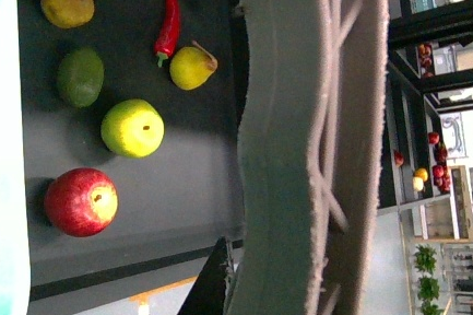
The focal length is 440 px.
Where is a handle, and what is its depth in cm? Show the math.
Location: (298, 113)
Edges: (238, 152), (379, 160)
Apparent span = sqrt((379 - 238)**2 + (160 - 152)**2) = 141 px
Physical span ~ 2.2 cm
Depth = focal length * physical span / apparent span = 440 * 2.2 / 141 = 6.9 cm
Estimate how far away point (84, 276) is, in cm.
53.5
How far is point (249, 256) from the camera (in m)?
0.07
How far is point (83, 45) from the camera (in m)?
0.57
